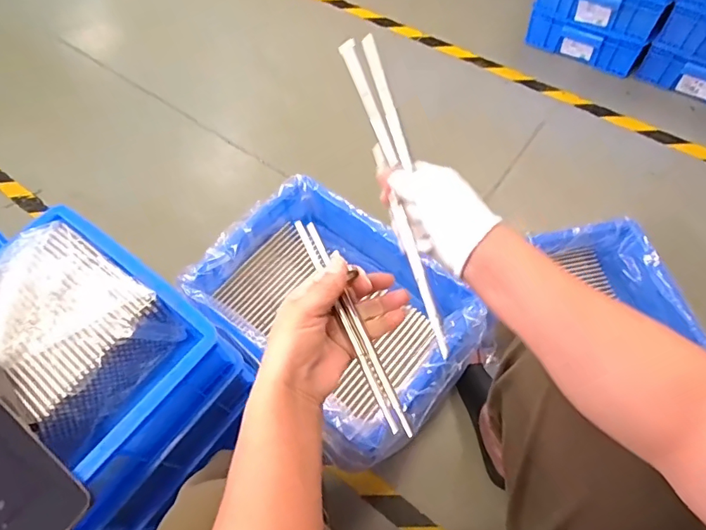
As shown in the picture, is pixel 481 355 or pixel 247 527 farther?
pixel 481 355

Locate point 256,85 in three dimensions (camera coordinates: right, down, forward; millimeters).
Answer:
(-266, -497, 1280)

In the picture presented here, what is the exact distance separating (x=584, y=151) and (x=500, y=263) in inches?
38.67

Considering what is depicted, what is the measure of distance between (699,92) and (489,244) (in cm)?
109.3

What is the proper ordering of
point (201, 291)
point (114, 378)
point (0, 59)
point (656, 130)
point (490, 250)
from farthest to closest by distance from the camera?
point (0, 59), point (656, 130), point (201, 291), point (114, 378), point (490, 250)

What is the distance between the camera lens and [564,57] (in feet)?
4.10

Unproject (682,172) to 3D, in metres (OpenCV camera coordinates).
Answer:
(0.783, -0.221, 1.097)

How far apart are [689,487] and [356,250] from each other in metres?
0.62

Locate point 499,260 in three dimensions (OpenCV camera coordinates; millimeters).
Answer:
(123, -3, 388)

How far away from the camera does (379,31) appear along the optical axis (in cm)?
129.7

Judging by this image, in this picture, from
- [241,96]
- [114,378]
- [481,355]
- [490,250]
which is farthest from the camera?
[241,96]

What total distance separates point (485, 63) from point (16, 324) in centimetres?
120.8

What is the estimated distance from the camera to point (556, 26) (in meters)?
1.17

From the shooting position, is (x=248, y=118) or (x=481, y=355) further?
(x=248, y=118)

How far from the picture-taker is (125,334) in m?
0.52

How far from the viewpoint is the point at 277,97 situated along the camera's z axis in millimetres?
1257

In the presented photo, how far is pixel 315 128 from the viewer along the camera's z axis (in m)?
1.24

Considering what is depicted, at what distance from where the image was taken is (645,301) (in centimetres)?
86.3

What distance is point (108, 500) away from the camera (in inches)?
20.45

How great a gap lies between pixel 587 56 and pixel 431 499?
1128 millimetres

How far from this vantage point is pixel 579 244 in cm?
91.7

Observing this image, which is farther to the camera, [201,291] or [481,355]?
[481,355]

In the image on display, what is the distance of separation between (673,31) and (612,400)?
108.2 centimetres
